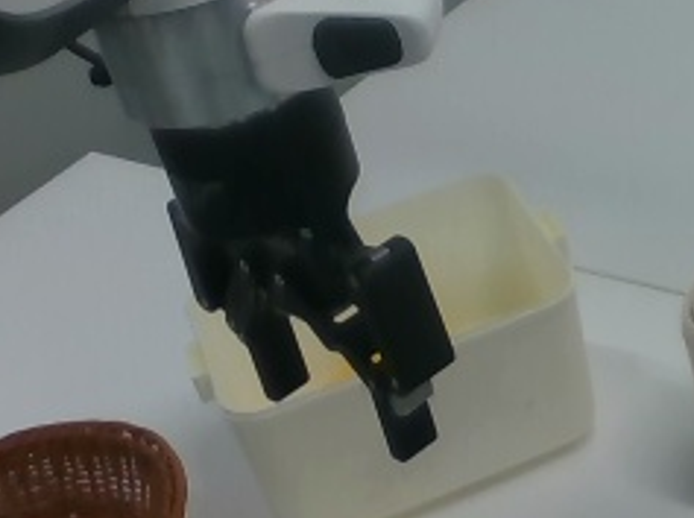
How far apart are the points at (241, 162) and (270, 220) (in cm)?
2.8
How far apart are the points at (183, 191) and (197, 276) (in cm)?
10.4
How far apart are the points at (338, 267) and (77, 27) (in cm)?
15.4
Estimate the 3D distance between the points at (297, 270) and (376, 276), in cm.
5.0
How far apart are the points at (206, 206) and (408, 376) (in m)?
0.103
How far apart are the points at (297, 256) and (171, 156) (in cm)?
6.5
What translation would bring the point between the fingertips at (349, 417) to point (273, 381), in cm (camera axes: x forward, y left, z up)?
2.1, 3.7, 1.4
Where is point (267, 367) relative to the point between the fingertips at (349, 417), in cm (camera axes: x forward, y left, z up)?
1.7, 3.9, 2.1
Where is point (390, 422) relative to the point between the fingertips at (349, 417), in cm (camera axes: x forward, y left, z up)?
-5.0, -2.2, 0.3
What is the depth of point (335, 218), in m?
0.707
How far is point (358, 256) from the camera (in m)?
0.699
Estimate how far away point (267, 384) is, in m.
0.805
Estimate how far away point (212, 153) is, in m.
0.679
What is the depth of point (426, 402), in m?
0.737
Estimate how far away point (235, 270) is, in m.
0.745
